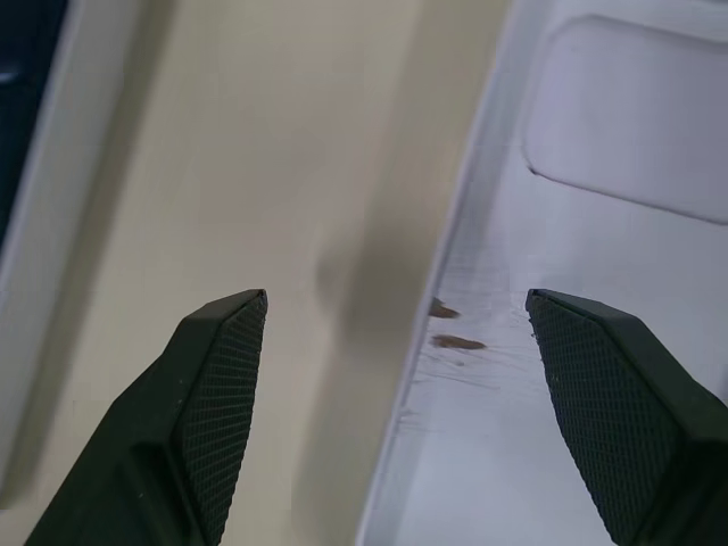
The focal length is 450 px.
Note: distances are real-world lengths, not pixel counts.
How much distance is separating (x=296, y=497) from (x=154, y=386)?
7.5 centimetres

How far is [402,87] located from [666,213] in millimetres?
76

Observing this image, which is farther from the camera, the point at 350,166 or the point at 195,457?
the point at 350,166

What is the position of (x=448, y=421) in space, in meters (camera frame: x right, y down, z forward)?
(0.024, 0.039, 0.117)

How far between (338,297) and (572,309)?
0.058 metres

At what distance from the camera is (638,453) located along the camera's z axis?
65mm

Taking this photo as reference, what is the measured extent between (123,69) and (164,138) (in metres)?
0.021

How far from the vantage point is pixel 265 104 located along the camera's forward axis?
0.403 ft

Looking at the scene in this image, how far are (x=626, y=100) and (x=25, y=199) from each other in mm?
159

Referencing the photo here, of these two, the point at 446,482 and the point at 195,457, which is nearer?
the point at 195,457

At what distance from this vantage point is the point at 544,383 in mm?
113

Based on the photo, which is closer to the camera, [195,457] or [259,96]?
[195,457]

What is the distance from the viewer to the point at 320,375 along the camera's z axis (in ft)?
0.393

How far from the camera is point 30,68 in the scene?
116mm

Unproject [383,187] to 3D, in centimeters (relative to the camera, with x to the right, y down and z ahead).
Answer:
(0.7, -2.3, 12.0)

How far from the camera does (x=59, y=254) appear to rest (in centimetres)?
12.3

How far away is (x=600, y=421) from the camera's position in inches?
2.92

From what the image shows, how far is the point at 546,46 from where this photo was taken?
0.115 meters

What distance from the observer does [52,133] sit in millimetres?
117

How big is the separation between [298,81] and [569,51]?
2.80 inches

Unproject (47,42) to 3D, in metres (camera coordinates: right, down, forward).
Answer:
(-0.081, -0.060, 0.116)
